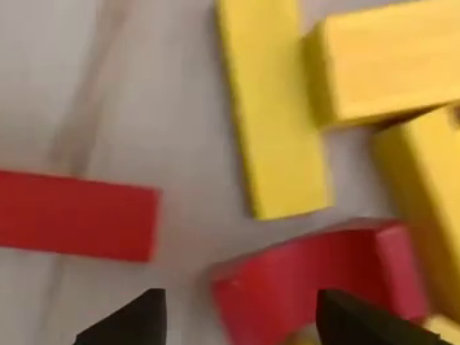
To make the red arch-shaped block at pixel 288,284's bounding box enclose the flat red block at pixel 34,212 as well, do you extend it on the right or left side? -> left
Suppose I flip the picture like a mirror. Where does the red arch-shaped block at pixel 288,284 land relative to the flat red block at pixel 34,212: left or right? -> left
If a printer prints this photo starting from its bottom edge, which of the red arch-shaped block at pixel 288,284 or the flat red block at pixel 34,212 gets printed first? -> the red arch-shaped block
